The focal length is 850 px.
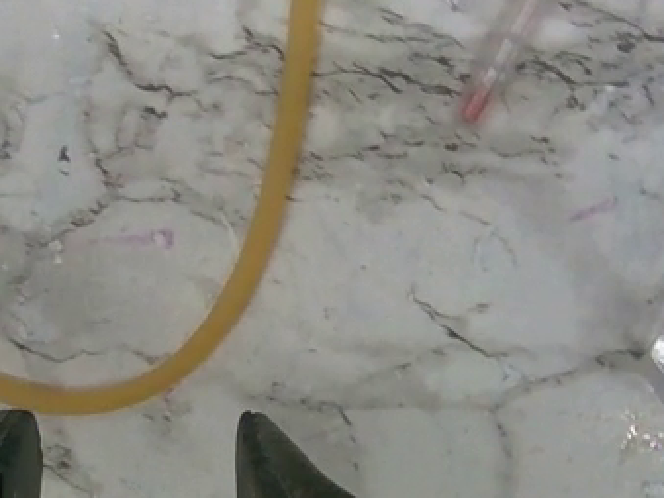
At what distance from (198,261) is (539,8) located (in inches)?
4.26

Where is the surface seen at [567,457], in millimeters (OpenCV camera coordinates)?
(62, 56, 240)

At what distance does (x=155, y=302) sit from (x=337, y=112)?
0.075 meters

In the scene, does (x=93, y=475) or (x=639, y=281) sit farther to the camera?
(x=93, y=475)

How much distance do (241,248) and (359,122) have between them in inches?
1.82

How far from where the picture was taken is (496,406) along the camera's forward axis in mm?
240

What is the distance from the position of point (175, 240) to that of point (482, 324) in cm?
8.8

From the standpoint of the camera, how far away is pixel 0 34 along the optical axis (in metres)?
0.241

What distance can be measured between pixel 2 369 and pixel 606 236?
17.9 centimetres

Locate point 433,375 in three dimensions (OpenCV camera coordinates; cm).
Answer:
(2.7, 3.5, 24.1)

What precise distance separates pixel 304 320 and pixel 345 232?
0.028 meters

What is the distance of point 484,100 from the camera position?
8.84 inches

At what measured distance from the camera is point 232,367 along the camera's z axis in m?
0.248

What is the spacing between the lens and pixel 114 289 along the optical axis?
0.249 m

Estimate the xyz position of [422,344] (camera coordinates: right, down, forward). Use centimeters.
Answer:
(2.4, 2.6, 24.0)

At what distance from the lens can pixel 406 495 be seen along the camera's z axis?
0.812 feet

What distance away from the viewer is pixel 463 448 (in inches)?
9.57

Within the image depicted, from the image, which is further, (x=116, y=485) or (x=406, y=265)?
(x=116, y=485)

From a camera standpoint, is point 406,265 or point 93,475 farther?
point 93,475

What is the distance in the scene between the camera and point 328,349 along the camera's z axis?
24.4cm

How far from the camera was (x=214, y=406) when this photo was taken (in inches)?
9.87
